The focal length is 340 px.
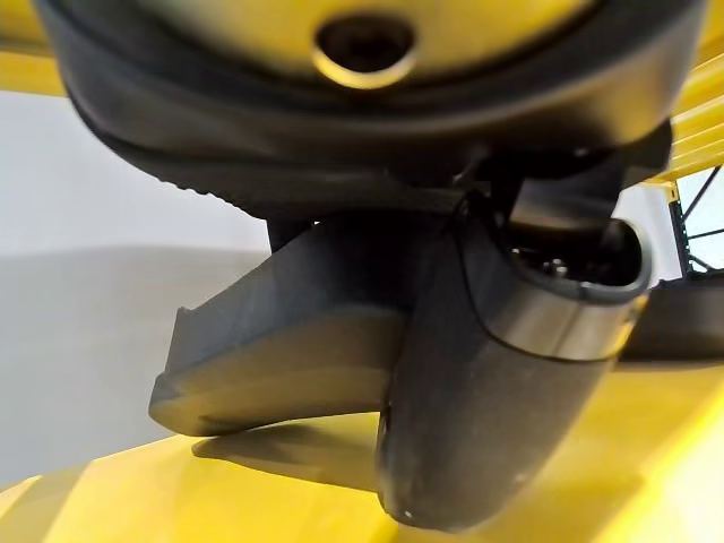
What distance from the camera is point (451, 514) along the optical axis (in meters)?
0.099

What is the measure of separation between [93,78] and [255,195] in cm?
3.2

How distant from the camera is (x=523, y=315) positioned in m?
0.063

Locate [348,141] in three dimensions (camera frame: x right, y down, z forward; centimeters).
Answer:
(-0.5, -2.5, 6.1)

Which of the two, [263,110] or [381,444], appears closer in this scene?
[263,110]

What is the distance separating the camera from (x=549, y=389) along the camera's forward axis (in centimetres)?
7.1

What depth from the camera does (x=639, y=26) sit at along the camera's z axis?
0.161ft

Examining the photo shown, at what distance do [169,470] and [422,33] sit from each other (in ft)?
0.642

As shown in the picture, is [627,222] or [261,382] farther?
[261,382]

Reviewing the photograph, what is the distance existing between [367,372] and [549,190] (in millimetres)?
69

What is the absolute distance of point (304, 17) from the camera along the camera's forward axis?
0.052 meters

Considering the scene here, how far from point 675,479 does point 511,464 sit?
0.053 meters

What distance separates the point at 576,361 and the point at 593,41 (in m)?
0.054

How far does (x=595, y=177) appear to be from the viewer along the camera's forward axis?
6.3 centimetres

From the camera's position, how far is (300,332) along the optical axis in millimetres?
99

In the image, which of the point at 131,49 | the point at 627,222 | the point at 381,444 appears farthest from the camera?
the point at 381,444

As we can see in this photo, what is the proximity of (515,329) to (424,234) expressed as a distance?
3.5 centimetres

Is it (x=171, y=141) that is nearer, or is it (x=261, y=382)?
(x=171, y=141)

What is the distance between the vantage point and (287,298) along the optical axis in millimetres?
104

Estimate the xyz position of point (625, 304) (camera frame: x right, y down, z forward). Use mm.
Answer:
(45, 4, 62)

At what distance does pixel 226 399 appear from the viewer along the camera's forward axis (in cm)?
13.9

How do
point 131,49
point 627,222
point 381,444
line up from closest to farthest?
point 131,49
point 627,222
point 381,444

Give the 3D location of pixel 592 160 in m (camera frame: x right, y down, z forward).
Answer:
(0.039, -0.023, 0.064)
